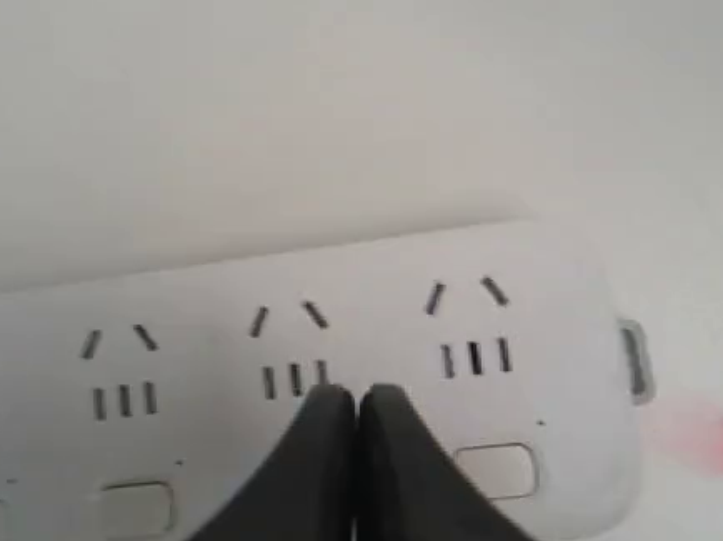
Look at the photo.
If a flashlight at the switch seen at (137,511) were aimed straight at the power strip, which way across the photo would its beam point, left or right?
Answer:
left
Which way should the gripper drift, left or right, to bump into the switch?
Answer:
left
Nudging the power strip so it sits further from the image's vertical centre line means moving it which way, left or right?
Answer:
left
